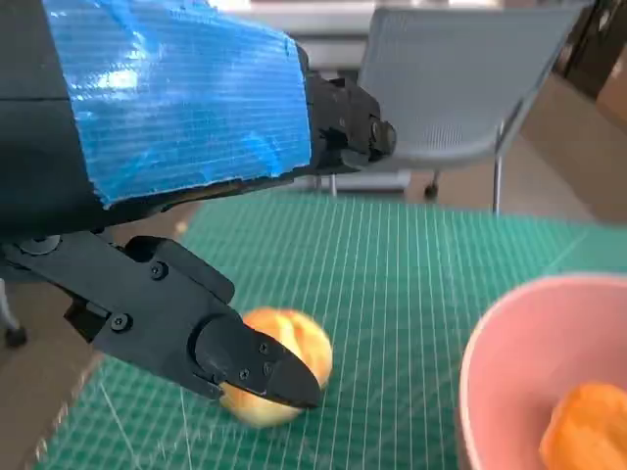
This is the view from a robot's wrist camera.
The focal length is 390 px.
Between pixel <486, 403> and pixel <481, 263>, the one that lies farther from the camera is pixel <481, 263>.
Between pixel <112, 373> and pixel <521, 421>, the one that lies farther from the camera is pixel <112, 373>.
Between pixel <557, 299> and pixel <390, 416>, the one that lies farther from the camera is pixel <390, 416>.
